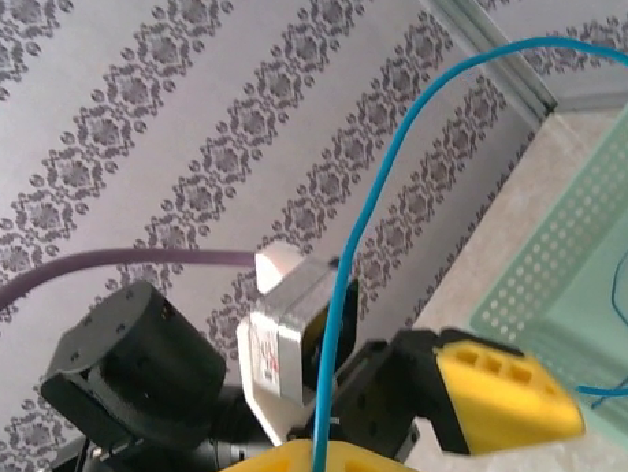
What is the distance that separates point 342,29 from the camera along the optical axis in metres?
0.726

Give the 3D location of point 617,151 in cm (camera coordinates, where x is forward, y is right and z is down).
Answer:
(56.6, 31.9, -8.9)

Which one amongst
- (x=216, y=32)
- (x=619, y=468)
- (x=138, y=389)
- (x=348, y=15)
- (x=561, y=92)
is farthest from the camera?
(x=561, y=92)

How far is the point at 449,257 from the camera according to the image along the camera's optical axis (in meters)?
0.846

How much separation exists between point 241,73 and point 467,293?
1.335ft

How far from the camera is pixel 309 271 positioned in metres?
0.210

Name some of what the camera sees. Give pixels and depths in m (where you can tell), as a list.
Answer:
- blue cable (350, 248)
- pale green basket (549, 260): 0.571 m

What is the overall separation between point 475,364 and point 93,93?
552mm

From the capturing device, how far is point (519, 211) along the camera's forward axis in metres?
0.728

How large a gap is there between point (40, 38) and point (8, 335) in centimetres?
34.0

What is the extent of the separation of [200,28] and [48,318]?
394mm

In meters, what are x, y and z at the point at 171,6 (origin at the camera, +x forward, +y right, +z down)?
(0.642, -0.166, -0.268)

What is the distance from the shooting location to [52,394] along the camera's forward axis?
0.245 m

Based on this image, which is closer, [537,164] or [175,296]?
[175,296]

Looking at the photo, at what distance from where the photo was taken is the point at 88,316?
27.2 centimetres

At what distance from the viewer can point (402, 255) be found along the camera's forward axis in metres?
0.813

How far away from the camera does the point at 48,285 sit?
0.637 metres

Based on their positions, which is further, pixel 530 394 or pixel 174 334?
pixel 174 334
